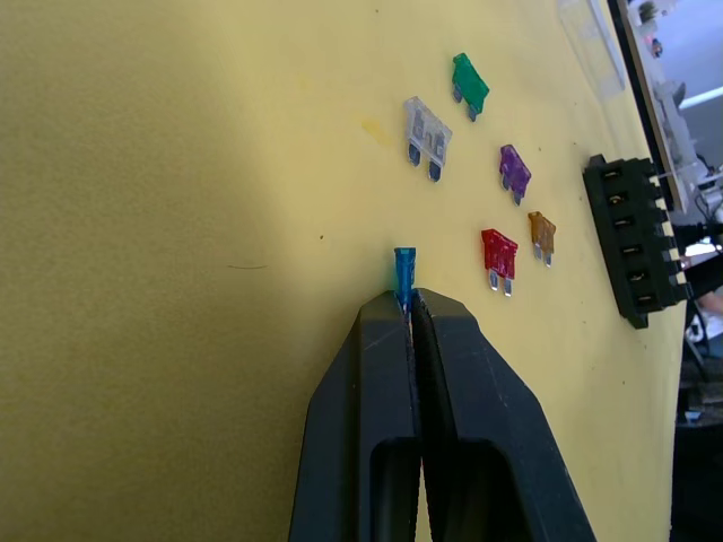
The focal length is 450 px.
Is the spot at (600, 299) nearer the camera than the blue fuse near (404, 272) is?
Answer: No
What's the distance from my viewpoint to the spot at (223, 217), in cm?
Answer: ~7.9 cm
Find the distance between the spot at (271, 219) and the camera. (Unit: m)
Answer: ~0.086 m
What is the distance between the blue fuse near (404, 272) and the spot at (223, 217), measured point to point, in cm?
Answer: ~4.2 cm
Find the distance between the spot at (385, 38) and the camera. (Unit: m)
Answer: ~0.130 m
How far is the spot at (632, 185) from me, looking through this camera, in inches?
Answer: ~10.4 in
